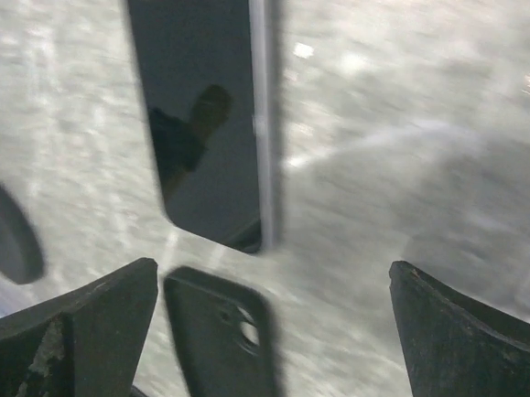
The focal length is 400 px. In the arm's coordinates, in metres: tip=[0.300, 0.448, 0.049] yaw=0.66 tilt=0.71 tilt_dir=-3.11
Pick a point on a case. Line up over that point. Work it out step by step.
Case: pixel (226, 357)
Going straight down, the gripper lands at: (317, 232)
Gap right in the picture ≈ -0.059 m
Gap up in the picture ≈ -0.109 m
Picture right, in the arm's axes = (cos(yaw), sin(yaw)) = (cos(0.66), sin(0.66)) = (0.790, 0.613)
Picture up, in the arm's axes = (-sin(yaw), cos(yaw)) = (-0.613, 0.790)
Move = gap right * picture right + gap up * picture up = -0.059 * (0.790, 0.613) + (-0.109) * (-0.613, 0.790) = (0.020, -0.122) m
New position = tip + move = (0.300, 0.448) + (0.020, -0.122) = (0.320, 0.326) m
Distance to move = sqrt(0.020^2 + (-0.122)^2) = 0.124 m
Already lined up (within 0.02 m)? 0.124 >= 0.02, so no
